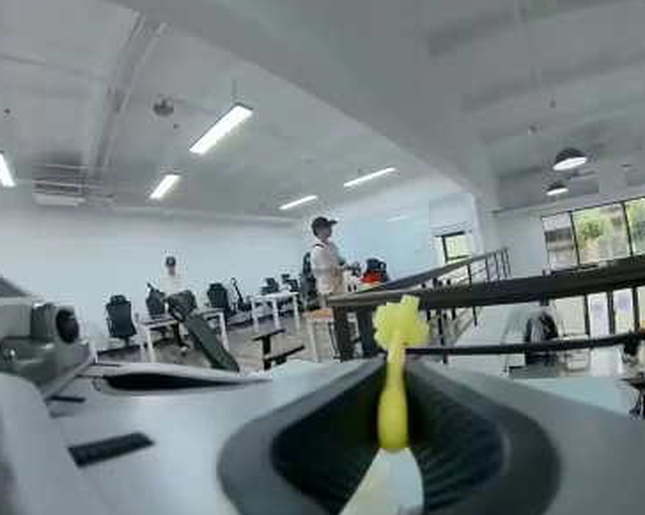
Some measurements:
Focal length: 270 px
Order the spot at pixel column 463, row 165 and the spot at pixel column 420, row 18 by distance to the camera: which is closest? Of the spot at pixel column 463, row 165 and the spot at pixel column 420, row 18, nearest the camera position is the spot at pixel column 420, row 18.
Estimate how far from the lens the spot at pixel column 271, row 158 is. Measure in meters. A rough figure will do. In this image, the depth of the spot at pixel column 271, row 158 is roughly 5.4 m.
Now determine: the spot at pixel column 174, row 138 or the spot at pixel column 188, row 193, which is farther from the camera? Of the pair the spot at pixel column 174, row 138 and the spot at pixel column 188, row 193, the one farther out is the spot at pixel column 188, row 193.
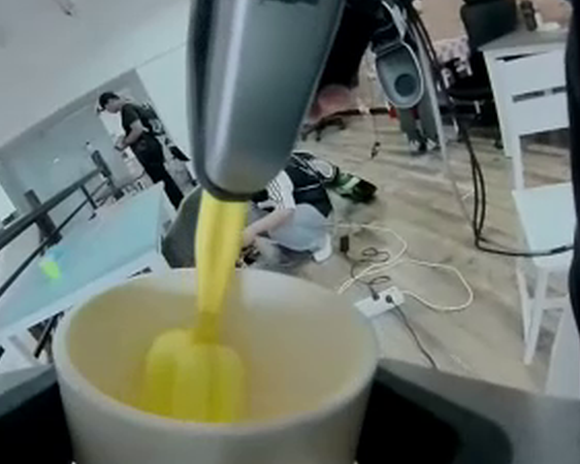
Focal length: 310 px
Order the spot at pixel column 48, row 166 and the spot at pixel column 490, row 219 by distance to the camera: which is closest? Of the spot at pixel column 48, row 166 and the spot at pixel column 490, row 219, nearest the camera position is the spot at pixel column 490, row 219.
Estimate how far from the lens the spot at pixel column 67, row 135 is. Measure in meters. A rough figure will do. In this image, the depth of the spot at pixel column 67, row 135 is roughly 4.4 m.
Now determine: the spot at pixel column 277, row 58 or the spot at pixel column 411, row 211, which is farther from the camera? Of the pair the spot at pixel column 277, row 58 and the spot at pixel column 411, row 211, the one farther out is the spot at pixel column 411, row 211.
